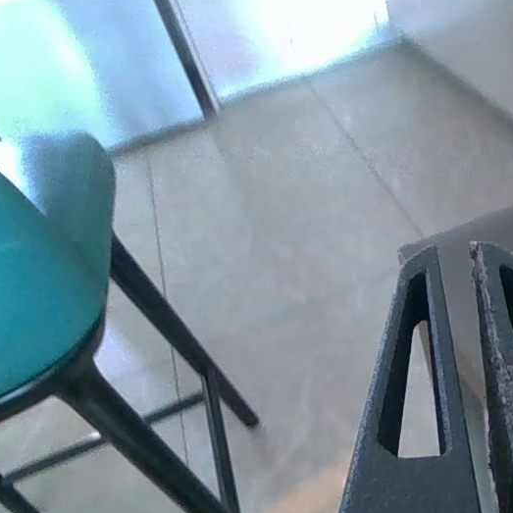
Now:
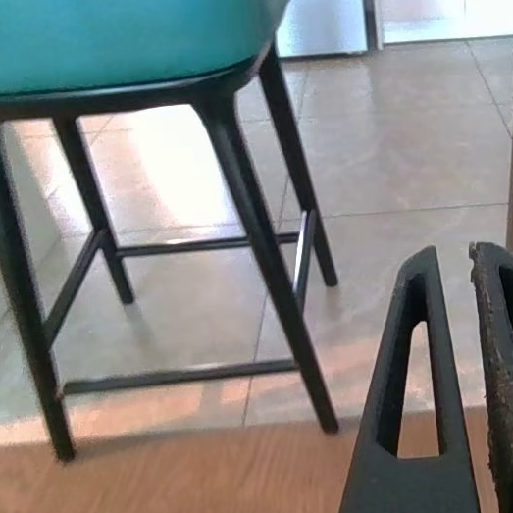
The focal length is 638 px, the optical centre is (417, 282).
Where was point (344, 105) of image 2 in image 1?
[200, 188]
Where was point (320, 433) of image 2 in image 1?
out of view
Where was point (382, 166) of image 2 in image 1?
[261, 255]
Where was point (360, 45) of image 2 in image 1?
[194, 111]
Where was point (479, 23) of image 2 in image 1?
[310, 55]
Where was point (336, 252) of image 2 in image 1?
[244, 386]
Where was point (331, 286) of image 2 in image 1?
[252, 428]
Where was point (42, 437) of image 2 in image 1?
out of view
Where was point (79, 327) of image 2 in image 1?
out of view
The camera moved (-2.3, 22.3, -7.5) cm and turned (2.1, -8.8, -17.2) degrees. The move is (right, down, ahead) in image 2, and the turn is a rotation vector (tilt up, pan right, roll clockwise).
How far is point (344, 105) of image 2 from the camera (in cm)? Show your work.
Same point in image 1: (200, 188)
Lens distortion: small
Corrected for the turn = (200, 188) rotated by (-2.1, 8.8, 17.2) degrees = (336, 171)
Disparity in y = 171 - 105 = 66 px
Pixels from centre = 171 - 282 = -111 px
Depth = (focal length * move down - pixels from centre * move ahead) / disparity = (638 * 22.3 - (-111) * (-7.5)) / 66 = (14227.4 - 832.5) / 66 = 13394.9 / 66 = 203.0 cm
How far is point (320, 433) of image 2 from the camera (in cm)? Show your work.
Same point in image 1: out of view, so can't triangulate
Estimated depth ~ 97.9 cm
